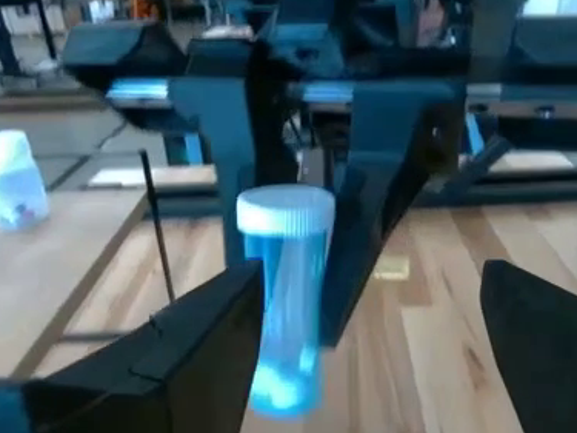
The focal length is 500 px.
In camera coordinates, the white cap @ (x=288, y=210) has a depth of one hundred thirty-five millimetres.
The longest side of the white cap @ (x=288, y=210) is approximately twenty-seven millimetres.
